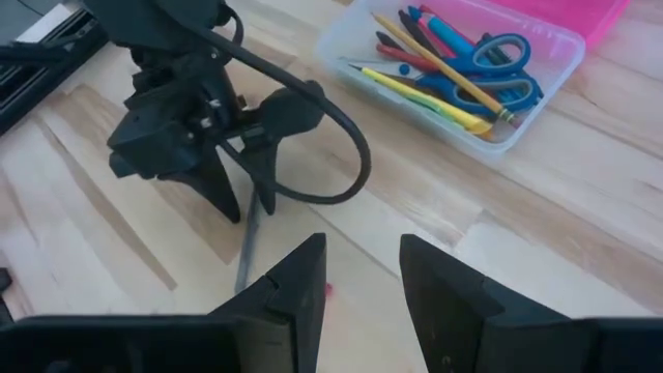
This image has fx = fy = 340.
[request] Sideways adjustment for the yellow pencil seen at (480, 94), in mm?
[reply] Roughly 115mm right.
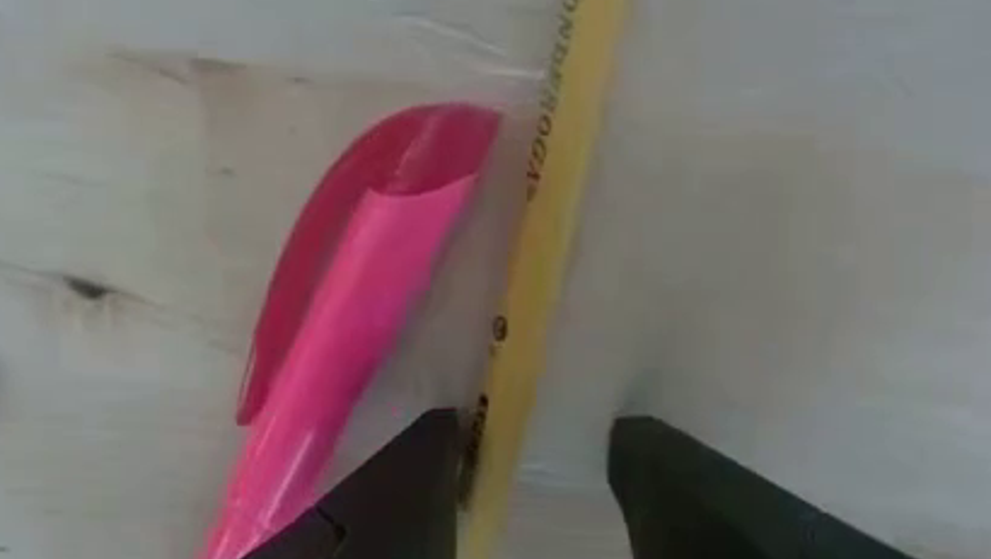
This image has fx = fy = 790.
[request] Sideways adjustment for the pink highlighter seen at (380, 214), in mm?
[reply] Roughly 21mm left.
